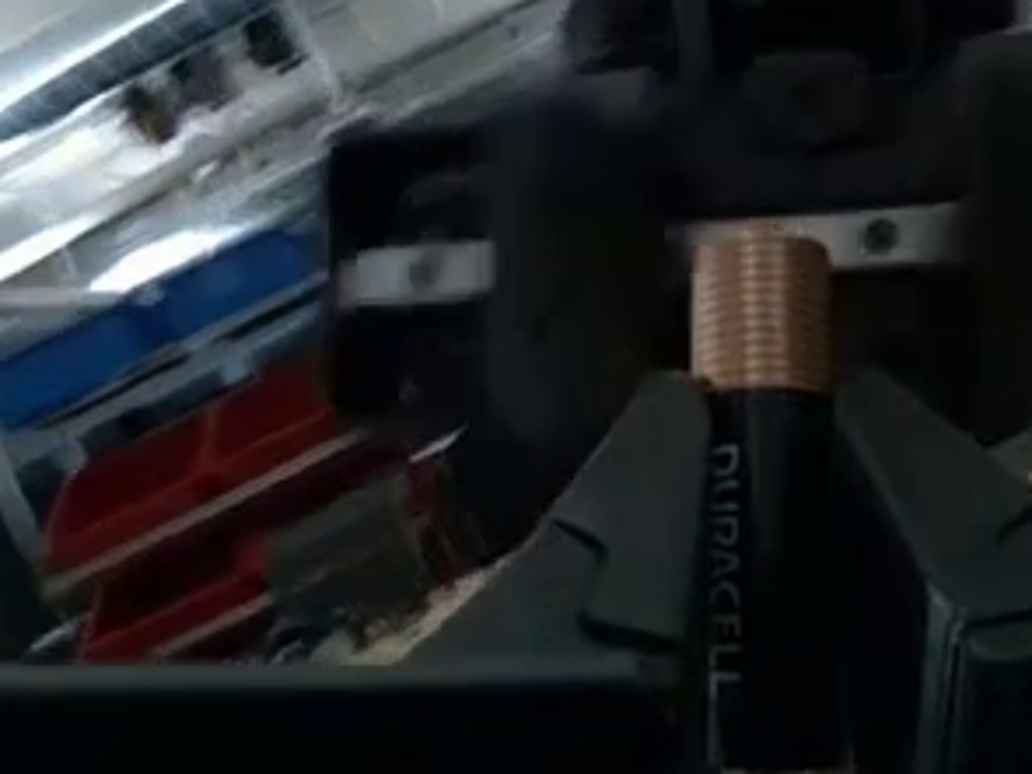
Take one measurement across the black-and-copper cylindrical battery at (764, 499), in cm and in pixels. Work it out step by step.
True size ≈ 4.8 cm
Edges: (760, 229), (770, 771)
Size in pixels = √((770 - 760)² + (771 - 229)²) = 542 px
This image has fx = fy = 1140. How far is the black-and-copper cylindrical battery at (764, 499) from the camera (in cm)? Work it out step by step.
Depth = focal length · true size / size in pixels = 1140 · 4.8 / 542 = 10.1 cm
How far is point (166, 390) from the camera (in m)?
3.599
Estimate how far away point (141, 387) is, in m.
3.543
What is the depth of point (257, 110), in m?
4.227
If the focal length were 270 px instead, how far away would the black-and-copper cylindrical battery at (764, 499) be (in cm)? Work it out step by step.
Depth = focal length · true size / size in pixels = 270 · 4.8 / 542 = 2.4 cm
